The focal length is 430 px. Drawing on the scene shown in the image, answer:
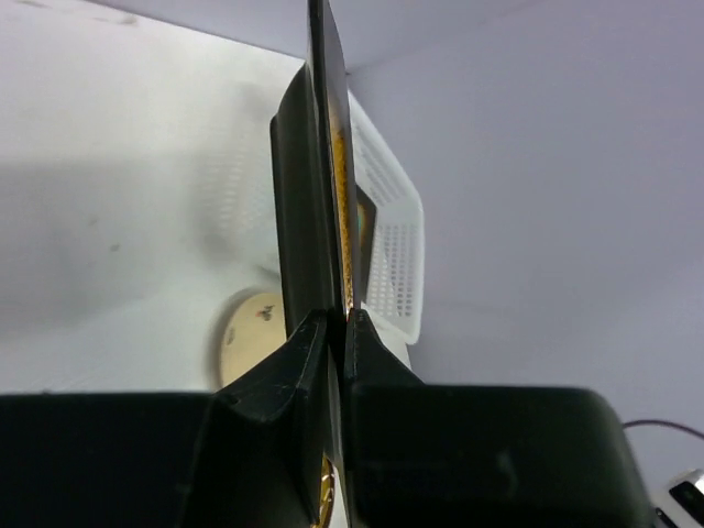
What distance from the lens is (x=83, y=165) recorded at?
329 mm

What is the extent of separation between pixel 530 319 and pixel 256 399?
802 millimetres

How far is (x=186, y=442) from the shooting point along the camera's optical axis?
35 millimetres

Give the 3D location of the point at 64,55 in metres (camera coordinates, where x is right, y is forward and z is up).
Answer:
(-0.222, 0.324, 0.164)

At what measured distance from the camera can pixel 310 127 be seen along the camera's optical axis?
0.147 m

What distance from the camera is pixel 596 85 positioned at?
0.656 metres

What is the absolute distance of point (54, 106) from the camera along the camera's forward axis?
12.39 inches

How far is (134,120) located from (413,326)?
17.67 inches

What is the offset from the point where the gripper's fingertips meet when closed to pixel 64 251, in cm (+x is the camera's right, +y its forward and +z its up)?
(-20.7, 16.2, 3.0)

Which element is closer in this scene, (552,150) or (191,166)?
(191,166)

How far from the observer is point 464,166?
2.534ft

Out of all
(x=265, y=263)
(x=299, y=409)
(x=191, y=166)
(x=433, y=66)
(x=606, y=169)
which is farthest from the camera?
(x=433, y=66)

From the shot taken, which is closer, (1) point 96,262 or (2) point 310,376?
(2) point 310,376

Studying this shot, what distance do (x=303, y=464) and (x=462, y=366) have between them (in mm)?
845

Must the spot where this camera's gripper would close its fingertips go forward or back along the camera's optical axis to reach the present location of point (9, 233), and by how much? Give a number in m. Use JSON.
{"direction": "forward", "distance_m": 0.132}

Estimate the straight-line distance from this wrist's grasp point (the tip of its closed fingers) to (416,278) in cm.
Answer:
54.5

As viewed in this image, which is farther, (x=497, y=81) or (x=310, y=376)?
(x=497, y=81)

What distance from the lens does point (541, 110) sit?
69.7 cm

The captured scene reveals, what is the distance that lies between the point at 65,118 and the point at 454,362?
76.7 cm

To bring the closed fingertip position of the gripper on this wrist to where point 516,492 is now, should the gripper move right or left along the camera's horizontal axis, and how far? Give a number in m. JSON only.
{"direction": "right", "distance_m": 0.017}

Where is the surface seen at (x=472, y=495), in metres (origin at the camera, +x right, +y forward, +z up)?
(0.008, 0.029, -0.015)

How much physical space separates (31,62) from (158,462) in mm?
384

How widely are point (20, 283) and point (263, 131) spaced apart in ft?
1.067

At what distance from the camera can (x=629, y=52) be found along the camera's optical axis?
0.627m

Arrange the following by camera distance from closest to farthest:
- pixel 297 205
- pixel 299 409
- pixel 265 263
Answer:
pixel 299 409 < pixel 297 205 < pixel 265 263

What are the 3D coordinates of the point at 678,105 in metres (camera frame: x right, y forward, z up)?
(0.472, 0.621, 0.241)

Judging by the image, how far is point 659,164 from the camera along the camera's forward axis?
2.130 ft
